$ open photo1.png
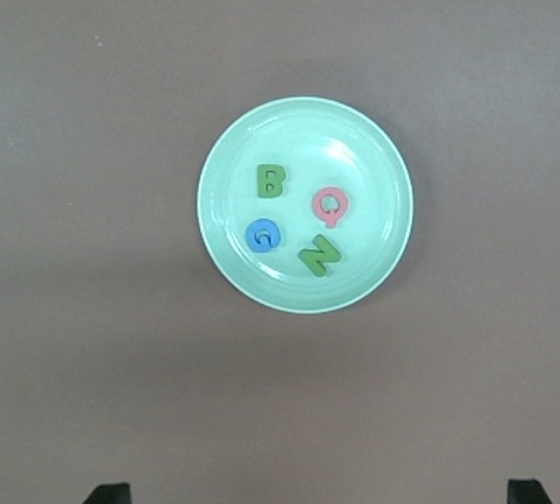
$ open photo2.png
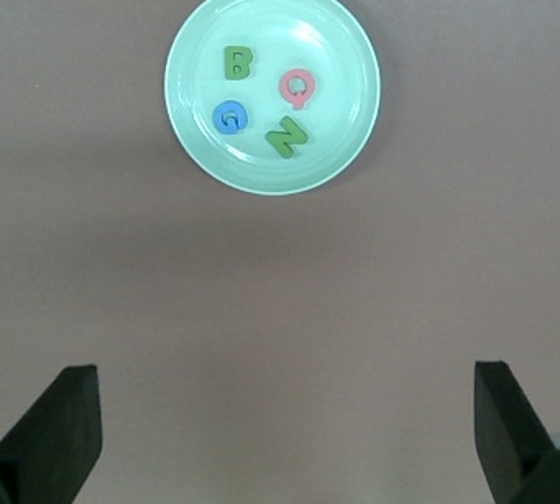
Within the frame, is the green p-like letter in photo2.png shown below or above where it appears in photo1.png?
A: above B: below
A
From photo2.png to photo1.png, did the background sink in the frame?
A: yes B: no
A
